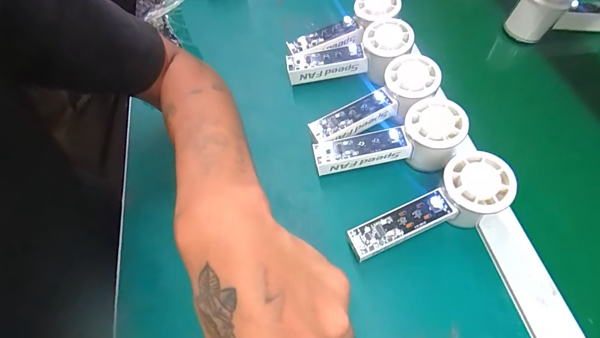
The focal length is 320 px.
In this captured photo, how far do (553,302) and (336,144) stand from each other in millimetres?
239

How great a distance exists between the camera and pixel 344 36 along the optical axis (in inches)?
15.77

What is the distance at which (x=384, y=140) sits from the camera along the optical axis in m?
0.319

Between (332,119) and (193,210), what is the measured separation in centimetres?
20.2

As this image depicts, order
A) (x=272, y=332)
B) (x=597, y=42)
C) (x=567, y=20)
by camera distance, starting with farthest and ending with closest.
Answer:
(x=597, y=42) > (x=567, y=20) > (x=272, y=332)

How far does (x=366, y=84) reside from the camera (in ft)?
1.312

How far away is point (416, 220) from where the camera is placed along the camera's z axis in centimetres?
28.4

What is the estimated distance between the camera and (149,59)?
273 millimetres

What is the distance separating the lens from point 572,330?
0.893 ft

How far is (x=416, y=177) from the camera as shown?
1.117 ft

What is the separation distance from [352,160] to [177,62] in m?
0.195

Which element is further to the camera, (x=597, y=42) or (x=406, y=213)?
(x=597, y=42)

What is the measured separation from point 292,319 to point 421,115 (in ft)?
0.747

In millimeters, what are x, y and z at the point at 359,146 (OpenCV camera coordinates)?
(60, -23, 321)

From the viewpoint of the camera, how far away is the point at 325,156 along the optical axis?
32.5 cm

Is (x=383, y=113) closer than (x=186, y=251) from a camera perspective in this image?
No

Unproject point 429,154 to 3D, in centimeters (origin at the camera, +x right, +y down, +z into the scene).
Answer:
(12.8, -1.5, 31.6)

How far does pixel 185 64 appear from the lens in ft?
0.997

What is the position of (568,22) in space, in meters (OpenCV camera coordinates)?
(0.373, -0.203, 0.436)

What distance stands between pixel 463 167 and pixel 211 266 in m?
0.228

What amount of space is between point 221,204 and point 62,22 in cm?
17.9

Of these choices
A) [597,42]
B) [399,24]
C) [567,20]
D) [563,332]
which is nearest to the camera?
[563,332]
